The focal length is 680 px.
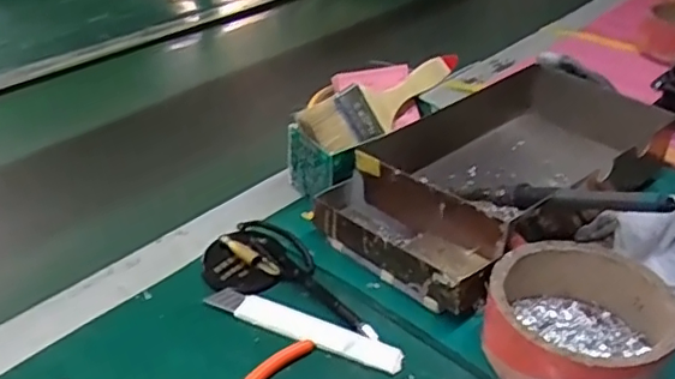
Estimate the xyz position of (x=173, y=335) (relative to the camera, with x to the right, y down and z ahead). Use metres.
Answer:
(-0.121, 0.108, 0.501)

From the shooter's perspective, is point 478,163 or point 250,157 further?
point 250,157

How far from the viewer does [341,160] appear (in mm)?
593

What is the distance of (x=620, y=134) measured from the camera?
70.0 centimetres

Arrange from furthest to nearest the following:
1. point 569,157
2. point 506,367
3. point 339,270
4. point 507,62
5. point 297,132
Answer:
point 507,62
point 569,157
point 297,132
point 339,270
point 506,367

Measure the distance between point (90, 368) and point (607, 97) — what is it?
57.1cm

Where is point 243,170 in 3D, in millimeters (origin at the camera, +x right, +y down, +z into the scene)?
(-99, -19, 710)

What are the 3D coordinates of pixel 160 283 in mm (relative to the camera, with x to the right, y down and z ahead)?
(-141, 75, 538)

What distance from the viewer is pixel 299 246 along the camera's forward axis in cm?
57.2

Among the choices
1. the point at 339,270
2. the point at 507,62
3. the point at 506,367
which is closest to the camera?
the point at 506,367

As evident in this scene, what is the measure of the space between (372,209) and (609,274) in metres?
0.199

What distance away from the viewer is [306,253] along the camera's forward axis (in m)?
0.569

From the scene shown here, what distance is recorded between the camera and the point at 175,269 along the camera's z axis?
55.2 centimetres

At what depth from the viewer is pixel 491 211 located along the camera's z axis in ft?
2.012

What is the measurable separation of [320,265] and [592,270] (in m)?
0.211

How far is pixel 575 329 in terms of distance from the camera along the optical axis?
19.17 inches

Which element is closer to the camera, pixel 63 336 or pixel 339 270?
pixel 63 336

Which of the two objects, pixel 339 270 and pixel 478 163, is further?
pixel 478 163

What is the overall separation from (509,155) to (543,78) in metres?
0.103

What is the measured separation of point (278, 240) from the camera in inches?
22.65

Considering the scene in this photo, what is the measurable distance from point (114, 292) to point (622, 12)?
0.785 m

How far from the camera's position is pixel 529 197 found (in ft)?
1.781

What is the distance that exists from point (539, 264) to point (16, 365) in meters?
0.385
